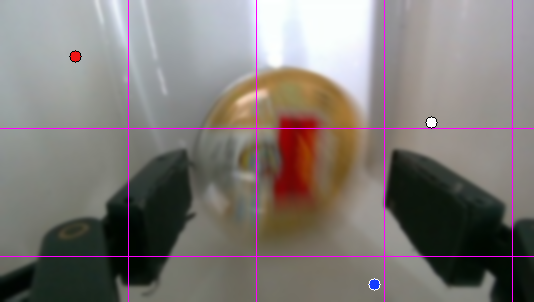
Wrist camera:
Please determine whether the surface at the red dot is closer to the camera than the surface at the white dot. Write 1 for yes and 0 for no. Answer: 1
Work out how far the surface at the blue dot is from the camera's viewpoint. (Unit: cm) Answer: I'd estimate 21.2 cm.
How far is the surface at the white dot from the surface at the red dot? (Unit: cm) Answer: About 19.9 cm apart.
